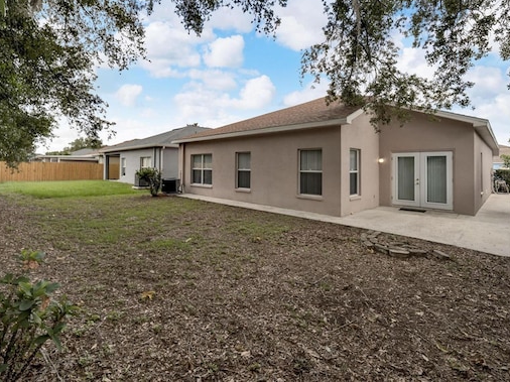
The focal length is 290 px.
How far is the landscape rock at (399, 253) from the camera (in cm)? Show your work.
Edge pixels: (388, 252), (409, 253)
Physical span ≈ 38.6 cm
Span in the image = √((409 - 388)² + (253 - 252)²) = 21 px
Depth = focal length × physical span / span in the image = 290 × 38.6 / 21 = 533.0 cm
